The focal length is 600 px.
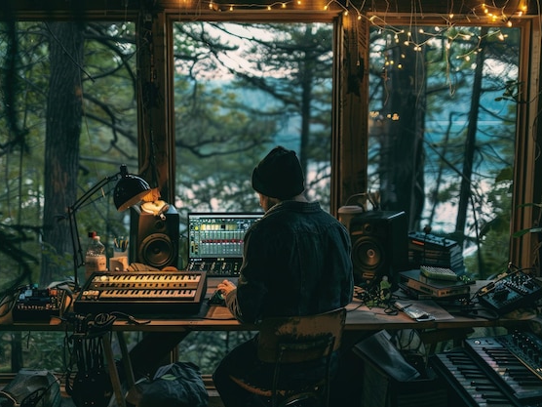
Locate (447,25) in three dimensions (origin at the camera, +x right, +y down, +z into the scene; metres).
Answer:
(1.10, -1.10, 3.71)

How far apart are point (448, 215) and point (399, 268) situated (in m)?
1.58

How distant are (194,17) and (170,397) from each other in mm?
2211

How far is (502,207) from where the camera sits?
4.44 metres

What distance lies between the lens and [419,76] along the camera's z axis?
467 cm

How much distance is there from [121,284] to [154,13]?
165 cm

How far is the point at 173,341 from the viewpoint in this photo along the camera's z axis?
338 centimetres

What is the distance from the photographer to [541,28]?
3605 mm

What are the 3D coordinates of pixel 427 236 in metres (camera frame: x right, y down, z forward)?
(0.97, 0.21, 3.69)

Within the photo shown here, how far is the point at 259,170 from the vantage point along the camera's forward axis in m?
2.72

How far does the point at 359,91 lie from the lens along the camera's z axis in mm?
3682

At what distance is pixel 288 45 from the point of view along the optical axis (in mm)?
5922

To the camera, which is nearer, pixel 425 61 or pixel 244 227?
pixel 244 227

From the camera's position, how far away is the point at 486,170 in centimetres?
470

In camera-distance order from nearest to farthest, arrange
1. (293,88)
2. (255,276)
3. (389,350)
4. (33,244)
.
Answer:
1. (255,276)
2. (389,350)
3. (33,244)
4. (293,88)

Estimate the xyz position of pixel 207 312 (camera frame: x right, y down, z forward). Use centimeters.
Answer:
(-33, 56, 307)

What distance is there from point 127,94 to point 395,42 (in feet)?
10.5

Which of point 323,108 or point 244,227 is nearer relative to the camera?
point 244,227

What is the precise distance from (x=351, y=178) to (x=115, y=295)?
1.62 metres

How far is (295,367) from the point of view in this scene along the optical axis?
2.72m

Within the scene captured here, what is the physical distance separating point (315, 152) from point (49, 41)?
11.6ft

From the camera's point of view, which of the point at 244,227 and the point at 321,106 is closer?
the point at 244,227

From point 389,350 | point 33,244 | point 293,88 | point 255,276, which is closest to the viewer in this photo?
point 255,276
